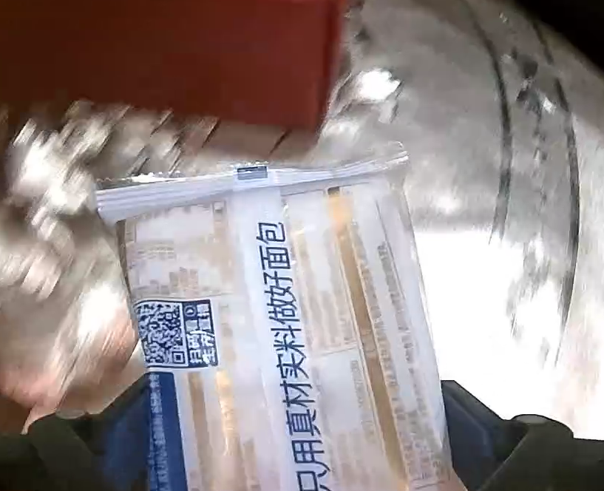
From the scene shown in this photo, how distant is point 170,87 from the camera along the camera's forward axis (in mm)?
186

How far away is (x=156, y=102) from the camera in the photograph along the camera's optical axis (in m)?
0.195

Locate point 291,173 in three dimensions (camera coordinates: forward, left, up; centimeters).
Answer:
(15.6, 0.3, 2.0)

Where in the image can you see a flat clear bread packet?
[285,331]

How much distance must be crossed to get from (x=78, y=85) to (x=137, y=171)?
0.138ft

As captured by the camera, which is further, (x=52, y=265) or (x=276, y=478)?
(x=52, y=265)

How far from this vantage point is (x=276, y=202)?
0.496 feet

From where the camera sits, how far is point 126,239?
14.6 centimetres

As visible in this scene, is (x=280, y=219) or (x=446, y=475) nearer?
(x=446, y=475)

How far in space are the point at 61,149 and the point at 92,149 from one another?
0.044ft

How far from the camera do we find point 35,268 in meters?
0.176

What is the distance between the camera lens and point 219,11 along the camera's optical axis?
14.8 cm

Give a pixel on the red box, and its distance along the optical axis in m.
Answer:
(72, 49), 0.170 m

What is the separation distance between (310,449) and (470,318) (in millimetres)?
77

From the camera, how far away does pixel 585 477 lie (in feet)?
0.266

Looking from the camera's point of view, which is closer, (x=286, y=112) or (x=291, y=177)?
(x=291, y=177)

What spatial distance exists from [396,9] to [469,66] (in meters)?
0.045

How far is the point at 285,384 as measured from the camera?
129 mm

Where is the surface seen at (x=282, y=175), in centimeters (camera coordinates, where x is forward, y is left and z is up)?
(15.5, 0.5, 2.0)
